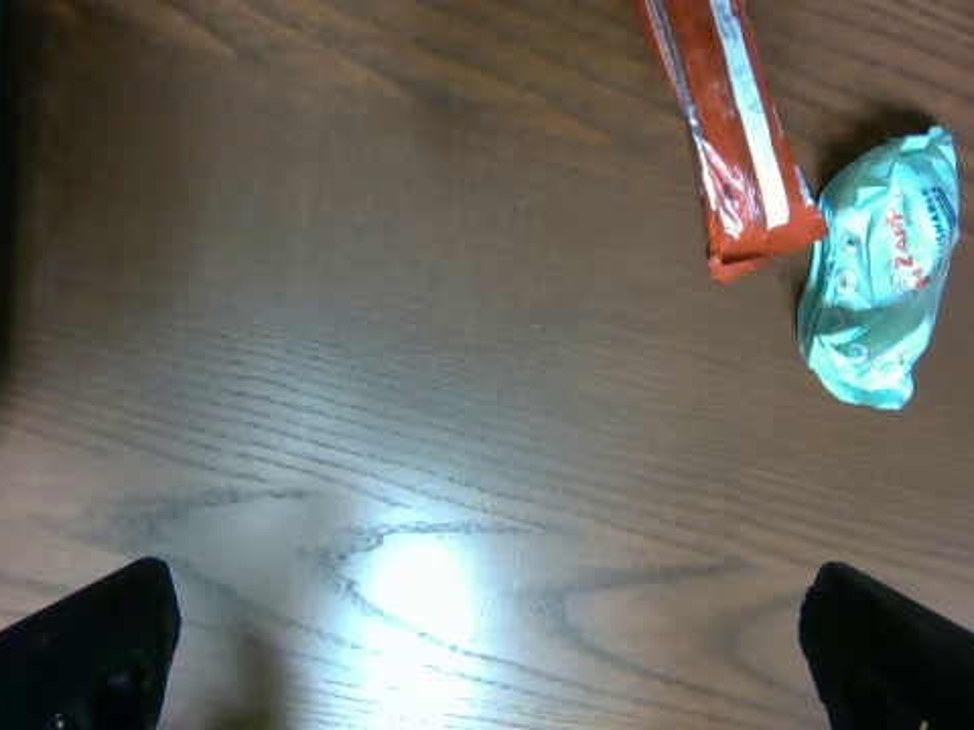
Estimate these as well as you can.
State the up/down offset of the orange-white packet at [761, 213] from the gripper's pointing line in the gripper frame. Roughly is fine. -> up 1 cm
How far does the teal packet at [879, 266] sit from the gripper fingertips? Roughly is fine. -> about 26 cm
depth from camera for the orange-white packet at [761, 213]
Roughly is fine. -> about 27 cm
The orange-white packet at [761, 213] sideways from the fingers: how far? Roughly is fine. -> right 12 cm
